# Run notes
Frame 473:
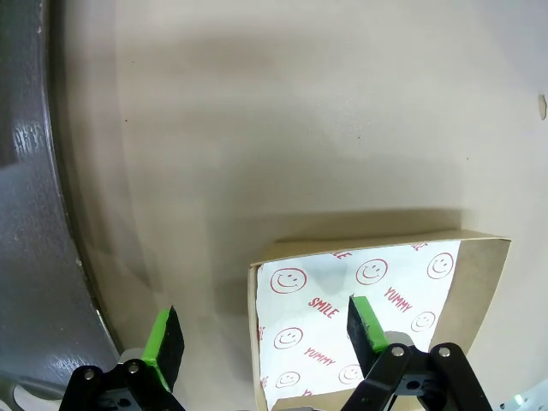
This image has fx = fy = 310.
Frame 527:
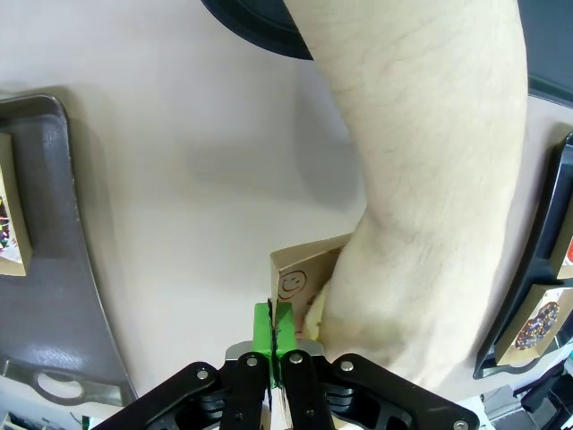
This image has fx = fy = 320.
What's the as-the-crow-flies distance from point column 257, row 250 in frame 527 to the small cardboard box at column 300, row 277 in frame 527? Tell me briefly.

Close to 6 in.

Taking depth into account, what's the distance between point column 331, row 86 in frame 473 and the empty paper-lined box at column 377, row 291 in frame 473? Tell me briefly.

About 5 in apart.

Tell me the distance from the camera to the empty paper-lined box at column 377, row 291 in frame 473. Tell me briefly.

Somewhere near 7 in.

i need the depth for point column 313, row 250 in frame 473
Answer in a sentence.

It's about 6 in away.

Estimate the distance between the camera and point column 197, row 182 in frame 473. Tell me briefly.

6 in.

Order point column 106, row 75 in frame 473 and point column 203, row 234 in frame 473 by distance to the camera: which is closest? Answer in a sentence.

It looks like point column 106, row 75 in frame 473 is nearer.

